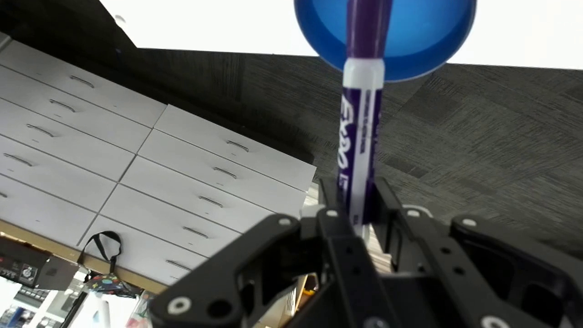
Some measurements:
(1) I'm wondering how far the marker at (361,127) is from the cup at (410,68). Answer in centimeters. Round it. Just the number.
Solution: 4
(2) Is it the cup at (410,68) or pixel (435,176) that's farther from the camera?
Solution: pixel (435,176)
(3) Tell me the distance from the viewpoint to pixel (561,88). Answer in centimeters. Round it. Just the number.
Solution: 90
